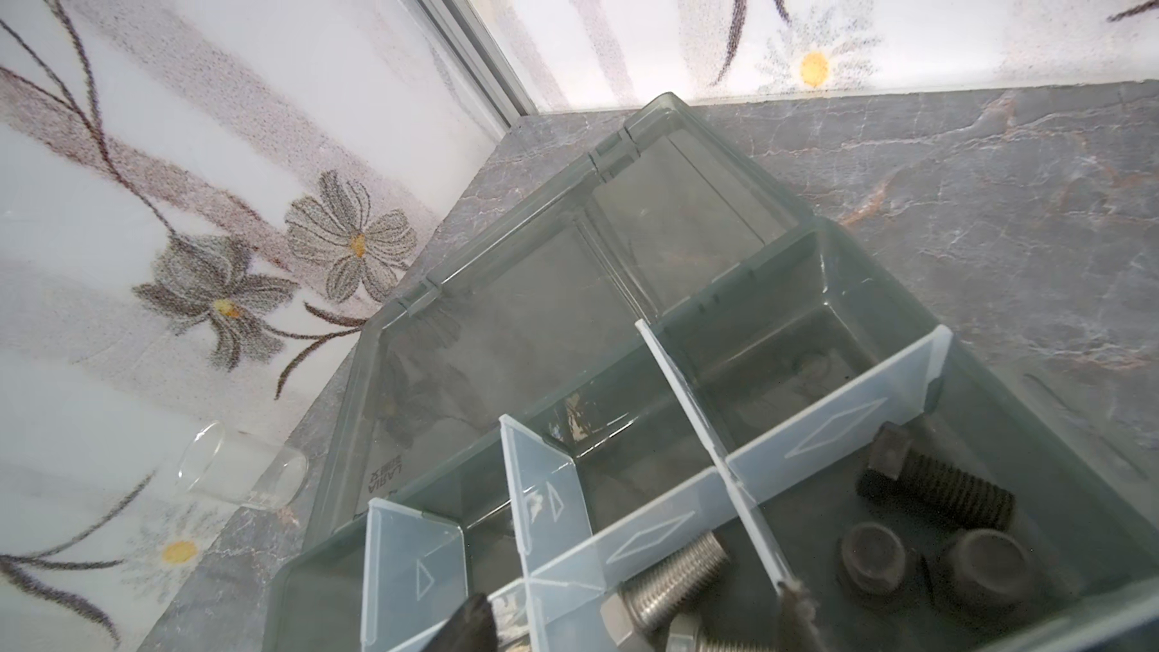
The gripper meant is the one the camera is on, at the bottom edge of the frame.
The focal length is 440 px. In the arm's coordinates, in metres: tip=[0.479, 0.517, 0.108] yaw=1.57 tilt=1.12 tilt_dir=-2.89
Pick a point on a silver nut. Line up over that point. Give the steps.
Silver nut: pixel (631, 640)
Spot straight below the gripper: (720, 639)
Offset right in the image: about -0.029 m
Offset up in the image: about 0.000 m
Image right, in the arm's axes = (cos(yaw), sin(yaw)) = (cos(1.57), sin(1.57)) = (0.001, 1.000)
Image up, in the arm's axes = (-sin(yaw), cos(yaw)) = (-1.000, 0.001)
Move = offset right * image right + offset up * image up = -0.029 * (0.001, 1.000) + 0.000 * (-1.000, 0.001) = (0.000, -0.029) m
Goal = tip + move = (0.479, 0.517) + (0.000, -0.029) = (0.479, 0.488) m
Length of the move = sqrt(0.000^2 + (-0.029)^2) = 0.029 m
Lined up already (within 0.02 m)? 0.029 >= 0.02, so no
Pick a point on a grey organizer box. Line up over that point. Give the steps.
Grey organizer box: pixel (734, 357)
Spot straight below the gripper: (720, 639)
Offset right in the image: about 0.018 m
Offset up in the image: about 0.106 m
Image right, in the arm's axes = (cos(yaw), sin(yaw)) = (cos(1.57), sin(1.57)) = (0.001, 1.000)
Image up, in the arm's axes = (-sin(yaw), cos(yaw)) = (-1.000, 0.001)
Move = offset right * image right + offset up * image up = 0.018 * (0.001, 1.000) + 0.106 * (-1.000, 0.001) = (-0.106, 0.018) m
Goal = tip + move = (0.479, 0.517) + (-0.106, 0.018) = (0.373, 0.535) m
Length of the move = sqrt((-0.106)^2 + 0.018^2) = 0.108 m
Lined up already (within 0.02 m)? 0.108 >= 0.02, so no
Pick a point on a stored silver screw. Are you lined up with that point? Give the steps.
Stored silver screw: pixel (653, 595)
Spot straight below the gripper: (720, 639)
Offset right in the image: about -0.021 m
Offset up in the image: about 0.013 m
Image right, in the arm's axes = (cos(yaw), sin(yaw)) = (cos(1.57), sin(1.57)) = (0.001, 1.000)
Image up, in the arm's axes = (-sin(yaw), cos(yaw)) = (-1.000, 0.001)
Move = offset right * image right + offset up * image up = -0.021 * (0.001, 1.000) + 0.013 * (-1.000, 0.001) = (-0.013, -0.021) m
Goal = tip + move = (0.479, 0.517) + (-0.013, -0.021) = (0.466, 0.496) m
Length of the move = sqrt((-0.013)^2 + (-0.021)^2) = 0.025 m
Lined up (within 0.02 m)? 0.025 >= 0.02, so no
